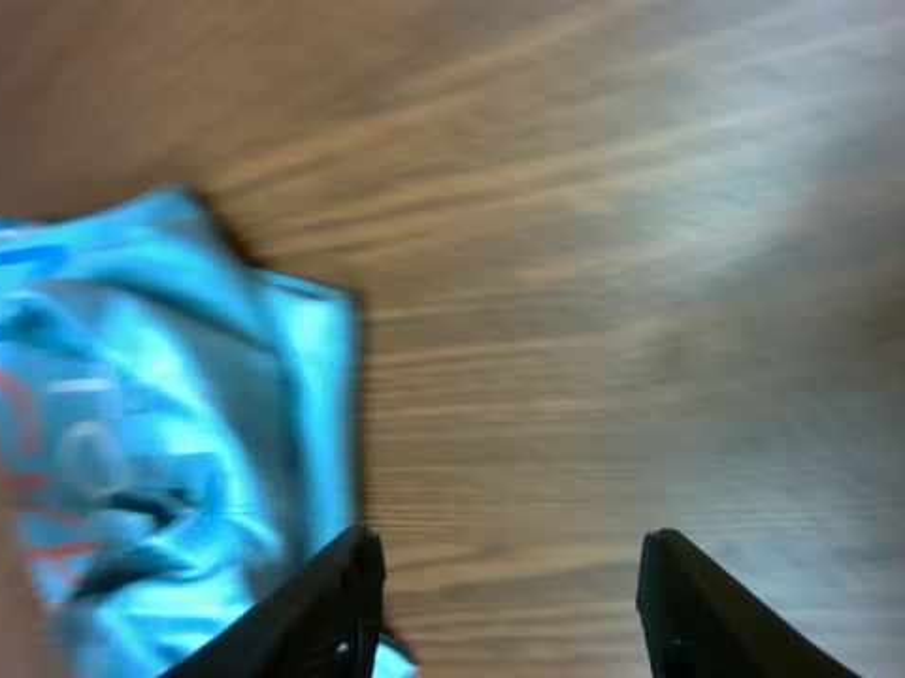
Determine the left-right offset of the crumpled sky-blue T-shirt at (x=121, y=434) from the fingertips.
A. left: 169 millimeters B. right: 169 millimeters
A. left: 169 millimeters

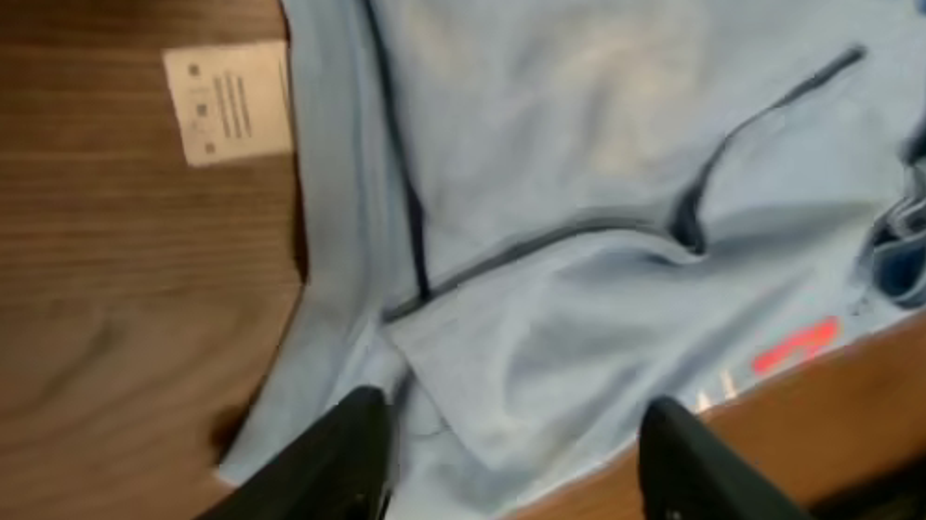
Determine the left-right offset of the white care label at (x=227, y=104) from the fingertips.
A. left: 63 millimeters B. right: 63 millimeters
A. left: 63 millimeters

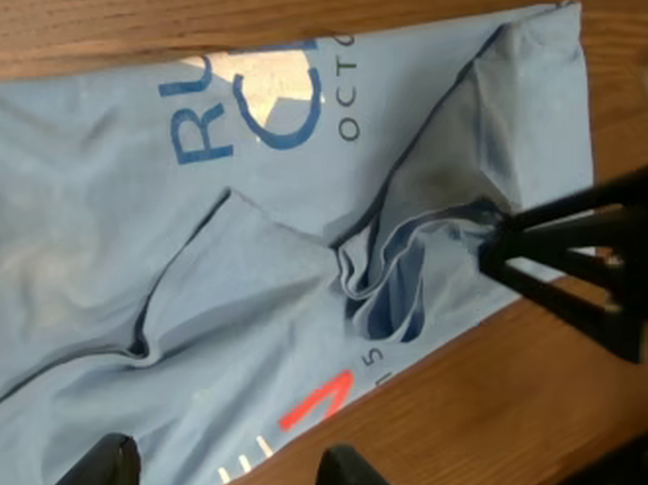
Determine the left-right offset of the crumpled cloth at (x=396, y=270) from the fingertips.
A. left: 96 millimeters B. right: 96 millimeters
B. right: 96 millimeters

